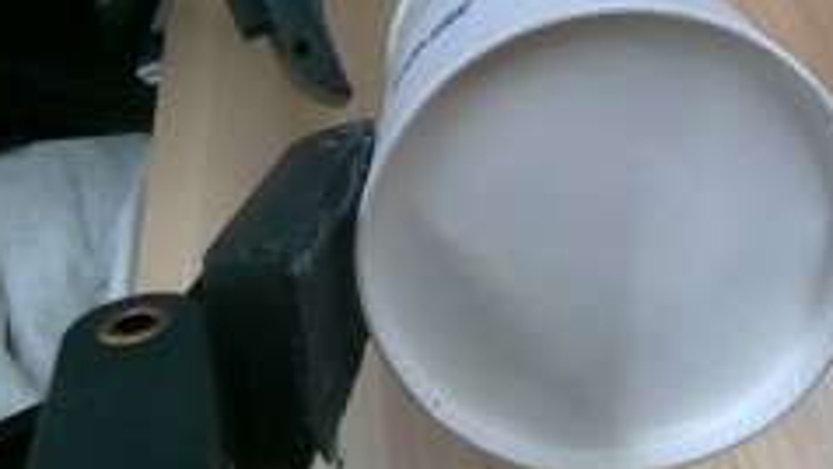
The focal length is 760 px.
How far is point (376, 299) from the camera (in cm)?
8.0
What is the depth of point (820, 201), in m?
0.080
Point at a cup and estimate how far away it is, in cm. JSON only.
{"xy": [610, 243], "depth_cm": 8.0}
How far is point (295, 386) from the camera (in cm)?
7.1
